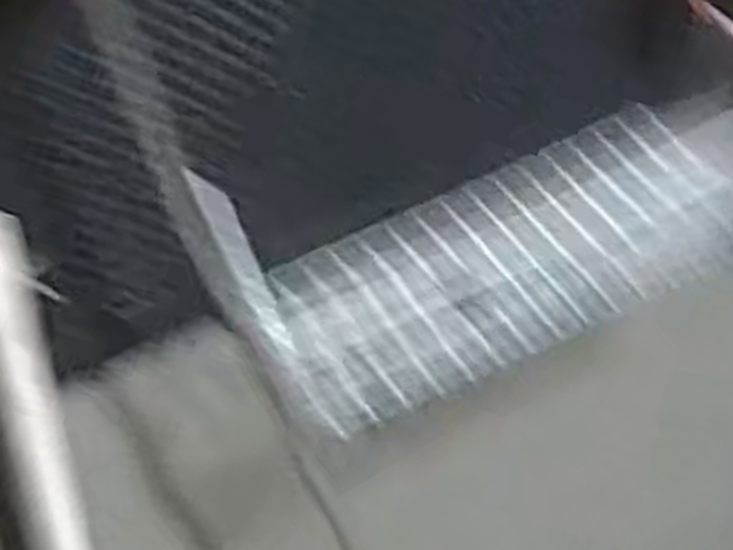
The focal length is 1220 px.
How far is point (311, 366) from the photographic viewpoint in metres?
0.753

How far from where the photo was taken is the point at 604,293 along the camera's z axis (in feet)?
2.629

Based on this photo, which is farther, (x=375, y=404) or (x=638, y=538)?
(x=638, y=538)

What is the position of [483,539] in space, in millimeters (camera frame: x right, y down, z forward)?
(149, 335, 1552)

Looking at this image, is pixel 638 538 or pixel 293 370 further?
pixel 638 538

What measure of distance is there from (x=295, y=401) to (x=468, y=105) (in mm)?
262

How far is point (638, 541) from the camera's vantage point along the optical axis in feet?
5.245

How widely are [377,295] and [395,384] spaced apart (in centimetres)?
7.8

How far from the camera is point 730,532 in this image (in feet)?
5.216

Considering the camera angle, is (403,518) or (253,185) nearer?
(253,185)

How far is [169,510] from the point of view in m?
0.980

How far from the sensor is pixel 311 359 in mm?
754

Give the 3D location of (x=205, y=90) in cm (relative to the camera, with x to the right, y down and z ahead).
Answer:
(-10.0, -11.6, 76.8)

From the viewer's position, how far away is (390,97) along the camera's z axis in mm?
847

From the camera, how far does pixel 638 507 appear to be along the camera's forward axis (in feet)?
5.199

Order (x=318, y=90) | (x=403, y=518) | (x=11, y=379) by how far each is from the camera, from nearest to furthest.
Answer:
(x=11, y=379) < (x=318, y=90) < (x=403, y=518)

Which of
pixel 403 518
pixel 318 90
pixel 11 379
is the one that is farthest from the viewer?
pixel 403 518

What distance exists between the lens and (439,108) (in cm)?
86.8

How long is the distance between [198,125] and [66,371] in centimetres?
19.0

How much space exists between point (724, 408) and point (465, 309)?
845 mm

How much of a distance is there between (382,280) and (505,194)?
128mm

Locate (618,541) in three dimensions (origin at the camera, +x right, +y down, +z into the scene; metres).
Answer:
(0.333, 0.352, 1.603)

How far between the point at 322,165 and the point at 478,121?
0.399 ft
